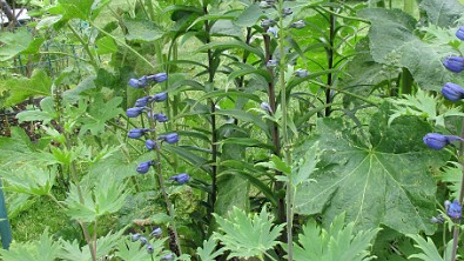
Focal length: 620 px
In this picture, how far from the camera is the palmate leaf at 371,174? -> Depth: 1.24 m.
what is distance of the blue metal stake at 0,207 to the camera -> It's about 1.27 m away.
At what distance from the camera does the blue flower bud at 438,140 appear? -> Depth: 0.94 m.
